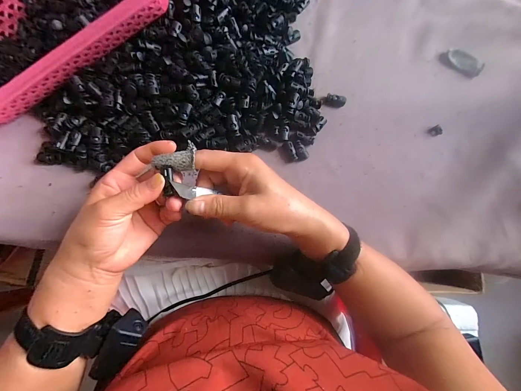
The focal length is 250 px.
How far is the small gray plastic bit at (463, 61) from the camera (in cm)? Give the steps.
Edge pixels: (447, 52), (480, 72)
Actual size ~ 6.0 cm
Apparent size = sqrt((480 - 447)**2 + (72 - 52)**2) = 39 px
Distance = focal length * actual size / apparent size = 250 * 6.0 / 39 = 38.5 cm
